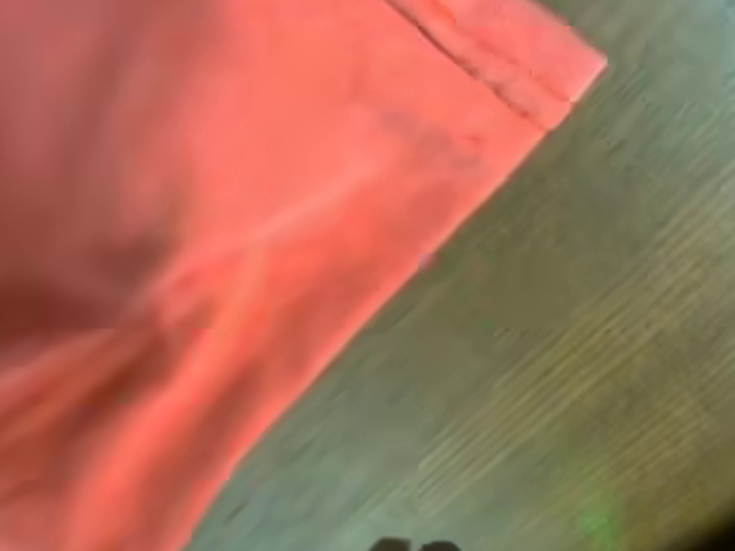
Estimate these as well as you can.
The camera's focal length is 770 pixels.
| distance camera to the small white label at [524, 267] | Not found |
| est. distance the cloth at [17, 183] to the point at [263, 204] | 43 millimetres |
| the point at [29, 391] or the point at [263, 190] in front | The point at [263, 190] |
